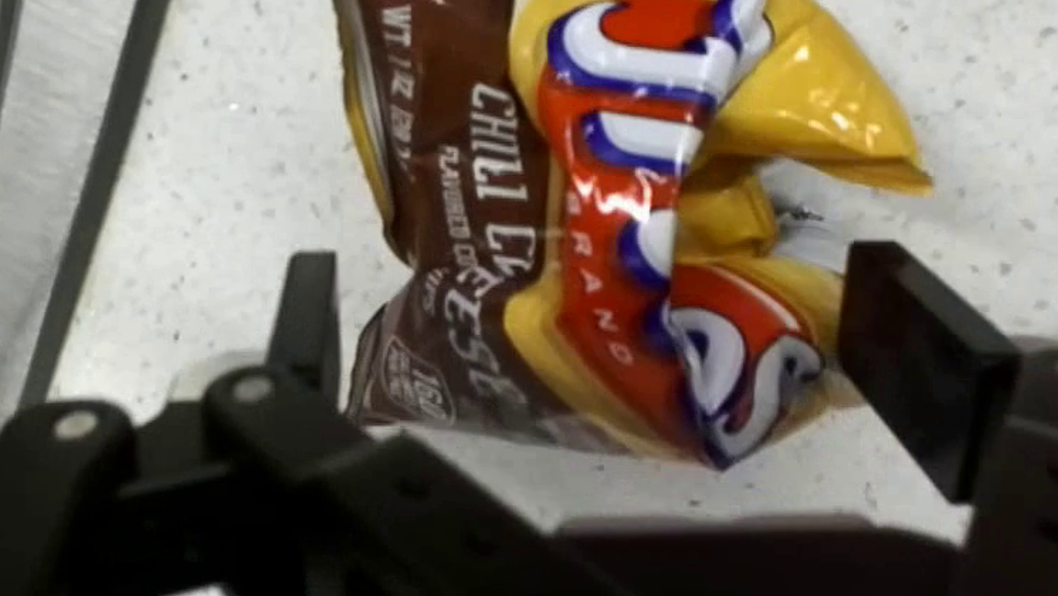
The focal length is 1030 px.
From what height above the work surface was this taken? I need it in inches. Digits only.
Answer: 8.4
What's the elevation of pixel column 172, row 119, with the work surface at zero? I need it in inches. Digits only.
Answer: 0.0
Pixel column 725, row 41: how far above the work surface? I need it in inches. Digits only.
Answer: 2.1
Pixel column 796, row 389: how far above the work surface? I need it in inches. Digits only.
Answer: 2.2
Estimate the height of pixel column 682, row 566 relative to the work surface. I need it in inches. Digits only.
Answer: 5.4
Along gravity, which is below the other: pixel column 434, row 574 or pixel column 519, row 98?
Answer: pixel column 519, row 98
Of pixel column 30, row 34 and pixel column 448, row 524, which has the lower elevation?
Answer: pixel column 30, row 34
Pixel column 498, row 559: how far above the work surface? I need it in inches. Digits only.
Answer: 5.8
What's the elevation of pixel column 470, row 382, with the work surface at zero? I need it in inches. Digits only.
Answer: 1.9
